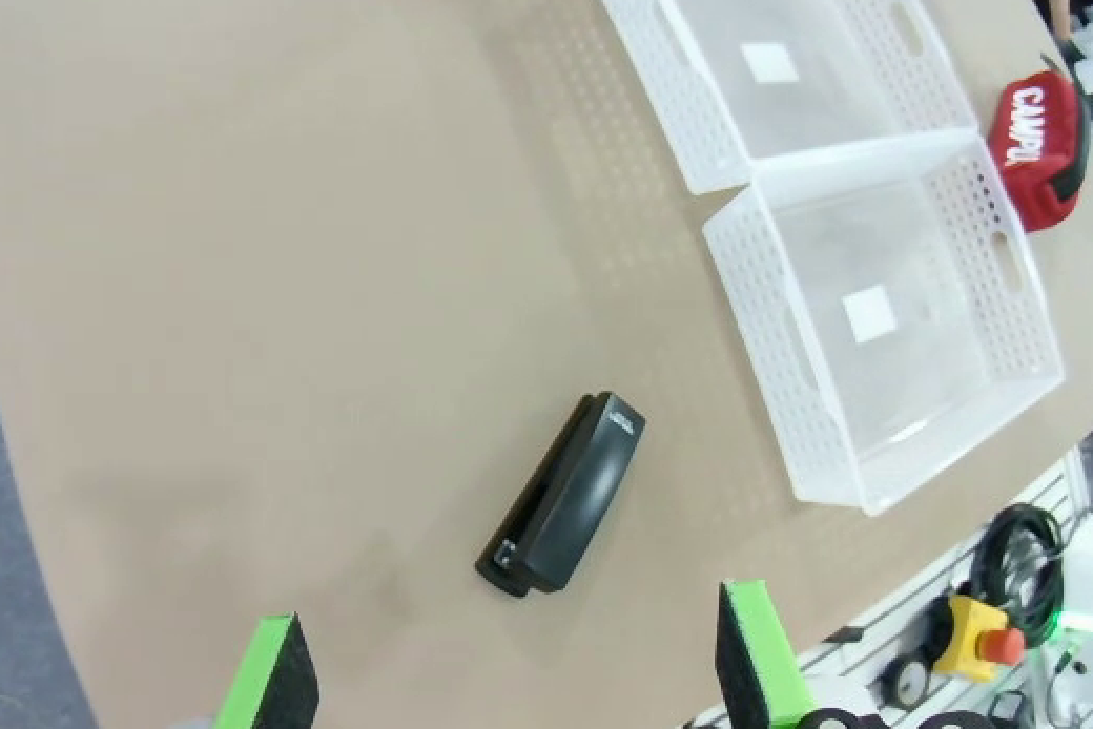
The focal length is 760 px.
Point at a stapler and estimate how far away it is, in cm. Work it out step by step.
Location: (562, 494)
Edge pixels: (508, 592), (629, 405)
Span in the image = √((629 - 508)² + (592 - 405)²) = 223 px
Actual span ≈ 12.0 cm
Depth = focal length × actual span / span in the image = 760 × 12.0 / 223 = 40.9 cm
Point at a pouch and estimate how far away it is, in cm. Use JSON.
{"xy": [1030, 120], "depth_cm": 56.4}
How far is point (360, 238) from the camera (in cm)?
41.7
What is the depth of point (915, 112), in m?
0.532
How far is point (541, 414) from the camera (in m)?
0.429
